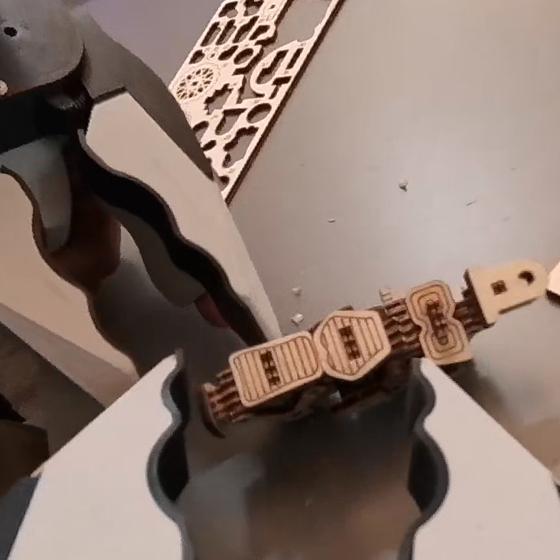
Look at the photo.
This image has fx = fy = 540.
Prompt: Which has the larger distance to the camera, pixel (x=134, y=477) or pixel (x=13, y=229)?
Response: Pixel (x=13, y=229)

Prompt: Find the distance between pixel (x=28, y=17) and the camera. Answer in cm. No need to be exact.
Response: About 20 cm

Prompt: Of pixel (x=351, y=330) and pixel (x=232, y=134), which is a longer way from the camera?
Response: Pixel (x=232, y=134)

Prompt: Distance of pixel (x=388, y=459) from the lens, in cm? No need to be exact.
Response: About 16 cm

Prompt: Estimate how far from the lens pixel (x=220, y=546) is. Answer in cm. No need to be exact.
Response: About 16 cm

